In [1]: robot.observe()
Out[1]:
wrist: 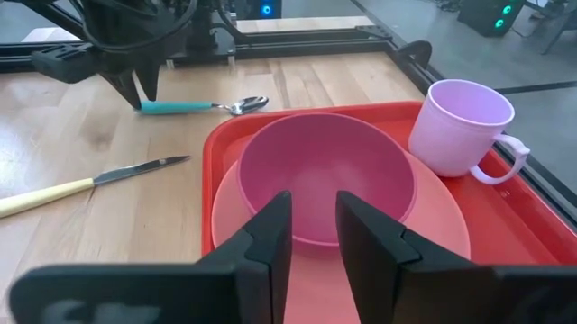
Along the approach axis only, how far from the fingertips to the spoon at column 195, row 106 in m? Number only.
0.335
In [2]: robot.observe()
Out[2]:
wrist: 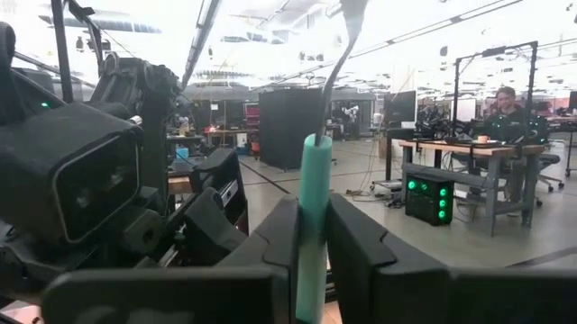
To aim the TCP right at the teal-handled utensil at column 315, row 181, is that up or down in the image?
up
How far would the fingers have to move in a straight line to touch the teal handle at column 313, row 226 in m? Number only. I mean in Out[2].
0.013
